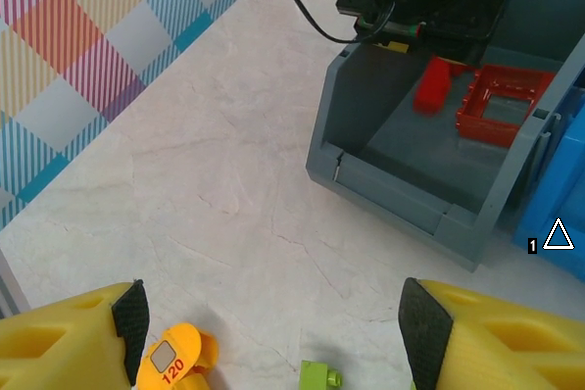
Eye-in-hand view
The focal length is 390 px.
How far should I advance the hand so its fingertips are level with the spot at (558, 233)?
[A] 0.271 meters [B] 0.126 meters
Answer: B
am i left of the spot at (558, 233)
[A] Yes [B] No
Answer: A
